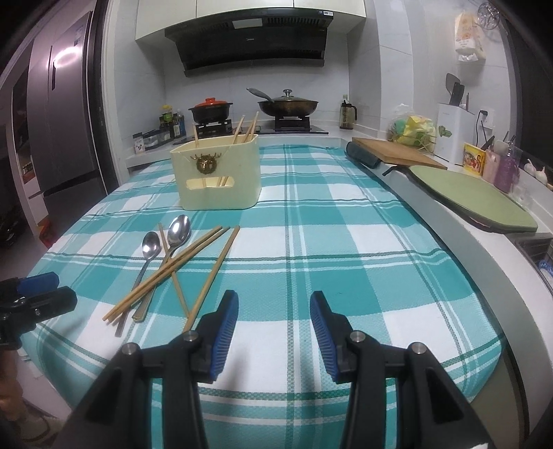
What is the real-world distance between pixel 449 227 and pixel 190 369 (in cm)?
35.5

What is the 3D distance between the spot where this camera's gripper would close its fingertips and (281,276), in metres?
0.119

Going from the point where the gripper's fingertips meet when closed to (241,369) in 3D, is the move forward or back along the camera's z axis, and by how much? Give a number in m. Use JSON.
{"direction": "forward", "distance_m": 0.023}

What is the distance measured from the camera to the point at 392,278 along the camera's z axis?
228 mm

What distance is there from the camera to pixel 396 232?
30.7cm

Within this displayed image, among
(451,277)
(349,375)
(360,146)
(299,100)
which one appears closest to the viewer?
(349,375)

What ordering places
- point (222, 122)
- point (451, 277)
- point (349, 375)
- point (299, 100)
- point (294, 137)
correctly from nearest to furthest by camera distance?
1. point (349, 375)
2. point (451, 277)
3. point (294, 137)
4. point (299, 100)
5. point (222, 122)

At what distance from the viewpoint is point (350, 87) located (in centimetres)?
106.0

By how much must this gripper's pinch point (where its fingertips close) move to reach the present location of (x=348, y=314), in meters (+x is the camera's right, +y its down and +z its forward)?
(0.075, 0.040, 0.066)

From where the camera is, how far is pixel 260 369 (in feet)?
0.503

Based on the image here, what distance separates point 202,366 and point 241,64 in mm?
1470

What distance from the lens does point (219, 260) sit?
0.885 feet

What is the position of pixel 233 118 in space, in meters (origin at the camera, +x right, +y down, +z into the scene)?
(-0.268, -0.806, 1.248)

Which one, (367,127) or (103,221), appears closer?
(103,221)

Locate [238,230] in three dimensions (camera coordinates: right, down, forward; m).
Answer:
(-0.055, -0.014, 0.333)

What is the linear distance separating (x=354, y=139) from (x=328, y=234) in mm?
536

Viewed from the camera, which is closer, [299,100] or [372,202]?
[372,202]

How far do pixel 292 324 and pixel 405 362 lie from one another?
0.139 m

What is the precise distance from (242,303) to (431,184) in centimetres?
36.7

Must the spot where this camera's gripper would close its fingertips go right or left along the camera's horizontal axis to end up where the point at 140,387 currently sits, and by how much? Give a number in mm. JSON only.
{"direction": "left", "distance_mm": 49}

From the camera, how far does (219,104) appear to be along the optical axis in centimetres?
92.0

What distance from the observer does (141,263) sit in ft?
0.898

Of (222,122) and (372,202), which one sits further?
(222,122)

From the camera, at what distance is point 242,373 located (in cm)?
14.9

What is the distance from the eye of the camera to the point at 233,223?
13.87 inches

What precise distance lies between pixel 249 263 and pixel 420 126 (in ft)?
2.742
